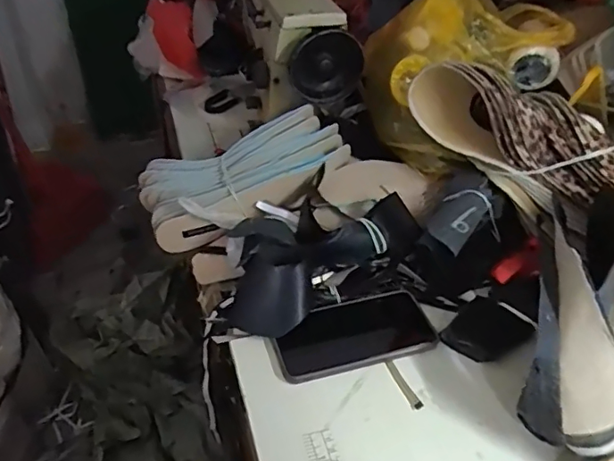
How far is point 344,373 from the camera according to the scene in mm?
497

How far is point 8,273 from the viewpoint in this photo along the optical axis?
1.328 metres

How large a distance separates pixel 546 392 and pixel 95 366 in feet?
3.450

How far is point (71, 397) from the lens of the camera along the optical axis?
1.300 m

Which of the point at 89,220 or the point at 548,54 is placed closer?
the point at 548,54

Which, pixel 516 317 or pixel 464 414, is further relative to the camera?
pixel 516 317

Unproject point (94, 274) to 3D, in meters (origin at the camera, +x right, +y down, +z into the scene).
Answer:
(-0.648, 0.134, 1.597)

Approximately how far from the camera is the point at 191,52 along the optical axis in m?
0.990

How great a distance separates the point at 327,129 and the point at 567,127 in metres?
0.273

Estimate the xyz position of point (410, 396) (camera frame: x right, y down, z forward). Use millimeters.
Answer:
(92, 148, 483)

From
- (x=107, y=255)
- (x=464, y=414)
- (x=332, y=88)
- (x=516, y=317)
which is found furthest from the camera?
(x=107, y=255)

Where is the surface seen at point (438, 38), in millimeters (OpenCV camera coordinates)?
(167, -243, 686)

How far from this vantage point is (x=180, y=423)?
1.167m

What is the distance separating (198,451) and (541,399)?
835 mm

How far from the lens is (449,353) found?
0.515 metres

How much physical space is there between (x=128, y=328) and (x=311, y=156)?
26.07 inches

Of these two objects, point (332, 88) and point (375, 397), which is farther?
point (332, 88)

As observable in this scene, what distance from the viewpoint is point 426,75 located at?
592 millimetres

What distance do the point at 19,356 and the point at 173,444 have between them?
0.403 m

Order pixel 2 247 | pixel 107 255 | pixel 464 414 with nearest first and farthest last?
1. pixel 464 414
2. pixel 2 247
3. pixel 107 255

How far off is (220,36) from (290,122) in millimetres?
330

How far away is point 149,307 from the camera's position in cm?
112.4

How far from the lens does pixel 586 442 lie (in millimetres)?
405
